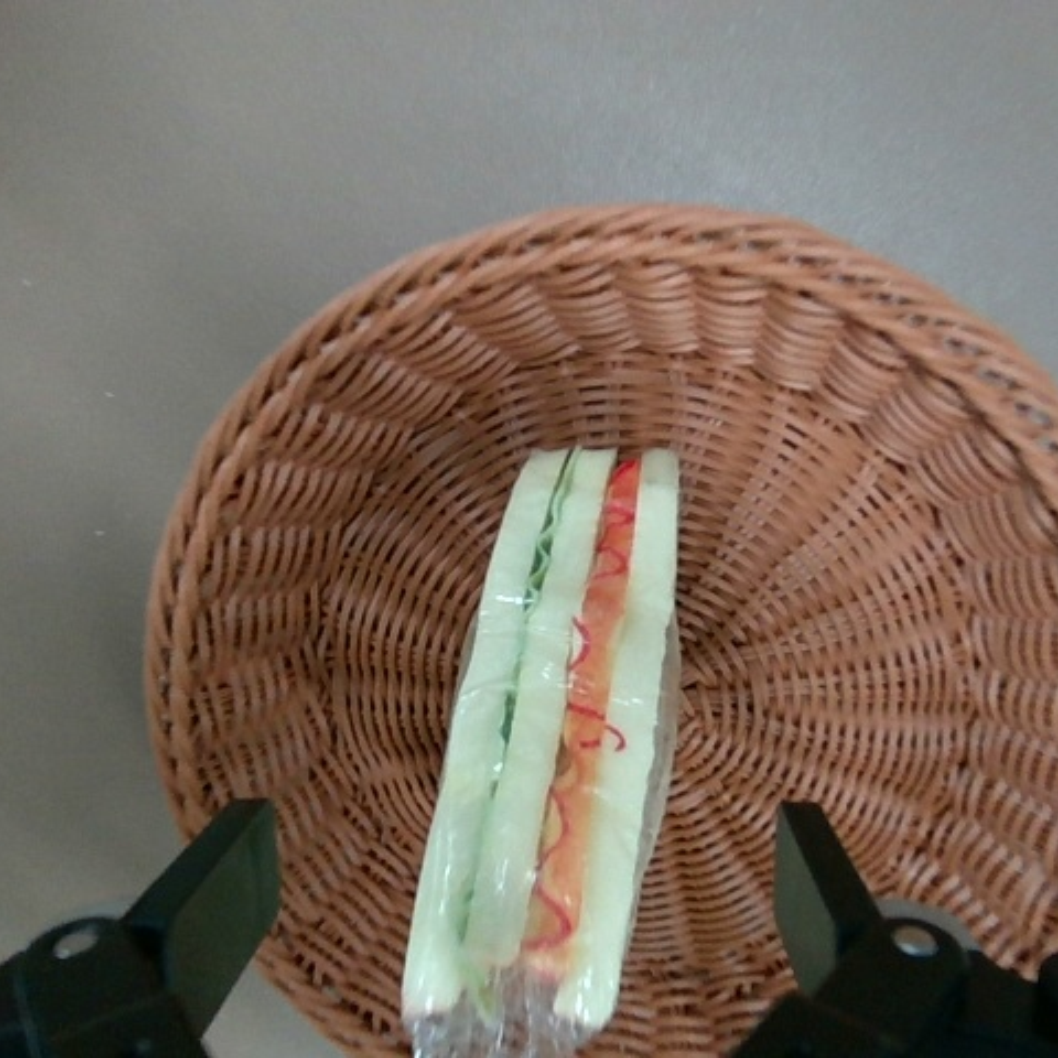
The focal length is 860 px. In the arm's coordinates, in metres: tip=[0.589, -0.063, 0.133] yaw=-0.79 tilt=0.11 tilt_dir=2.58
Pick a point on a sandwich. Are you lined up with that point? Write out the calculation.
Sandwich: pixel (554, 737)
Spot straight below the gripper: (563, 727)
Error right in the picture ~ -0.002 m
Error up in the picture ~ -0.002 m
Picture right, in the arm's axes = (cos(yaw), sin(yaw)) = (cos(-0.79), sin(-0.79)) = (0.704, -0.710)
Picture up, in the arm's axes = (-sin(yaw), cos(yaw)) = (0.710, 0.704)
Move = error right * picture right + error up * picture up = -0.002 * (0.704, -0.710) + (-0.002) * (0.710, 0.704) = (-0.003, 0.000) m
Goal = tip + move = (0.589, -0.063) + (-0.003, 0.000) = (0.586, -0.063) m
Distance to move = sqrt((-0.003)**2 + 0.000**2) = 0.003 m
Lined up (within 0.02 m)? 0.003 < 0.02, so yes
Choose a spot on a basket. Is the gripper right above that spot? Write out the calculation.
Basket: pixel (922, 508)
Spot straight below the gripper: (563, 727)
Error right in the picture ~ 0.102 m
Error up in the picture ~ 0.041 m
Picture right, in the arm's axes = (cos(yaw), sin(yaw)) = (cos(-0.79), sin(-0.79)) = (0.704, -0.710)
Picture up, in the arm's axes = (-sin(yaw), cos(yaw)) = (0.710, 0.704)
Move = error right * picture right + error up * picture up = 0.102 * (0.704, -0.710) + 0.041 * (0.710, 0.704) = (0.101, -0.044) m
Goal = tip + move = (0.589, -0.063) + (0.101, -0.044) = (0.690, -0.107) m
Distance to move = sqrt(0.101**2 + (-0.044)**2) = 0.110 m
Lined up (within 0.02 m)? 0.110 >= 0.02, so no
